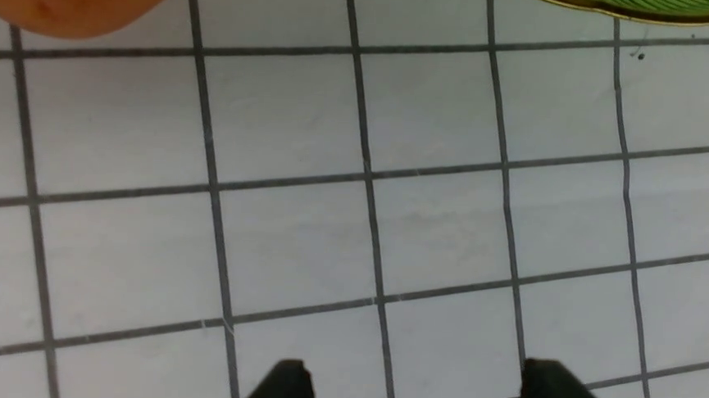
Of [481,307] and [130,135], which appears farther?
[481,307]

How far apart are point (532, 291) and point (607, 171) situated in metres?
0.05

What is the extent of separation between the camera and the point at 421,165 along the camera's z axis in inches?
9.68

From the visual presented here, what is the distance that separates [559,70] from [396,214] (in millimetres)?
81

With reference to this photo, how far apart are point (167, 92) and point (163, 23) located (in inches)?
0.80

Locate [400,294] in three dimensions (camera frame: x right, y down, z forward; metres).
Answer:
(0.015, 0.031, 0.242)

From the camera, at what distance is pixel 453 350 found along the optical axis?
0.807 ft

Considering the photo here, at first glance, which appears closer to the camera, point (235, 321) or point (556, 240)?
point (235, 321)

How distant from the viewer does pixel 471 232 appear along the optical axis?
25.0 cm

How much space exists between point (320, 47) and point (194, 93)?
0.04 m

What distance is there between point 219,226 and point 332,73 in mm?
60

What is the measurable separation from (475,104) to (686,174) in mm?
91

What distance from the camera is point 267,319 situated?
229mm

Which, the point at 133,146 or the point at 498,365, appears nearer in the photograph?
the point at 133,146

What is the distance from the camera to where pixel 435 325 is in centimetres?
24.5

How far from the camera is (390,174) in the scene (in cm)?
24.3

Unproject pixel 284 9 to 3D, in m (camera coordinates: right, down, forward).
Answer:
(-0.022, -0.059, 0.235)

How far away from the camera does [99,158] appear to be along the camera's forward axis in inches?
8.62

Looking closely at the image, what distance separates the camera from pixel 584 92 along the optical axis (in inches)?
10.44

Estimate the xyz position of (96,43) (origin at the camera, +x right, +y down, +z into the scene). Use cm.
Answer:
(-7.3, -4.4, 22.0)

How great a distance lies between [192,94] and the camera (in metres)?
0.23
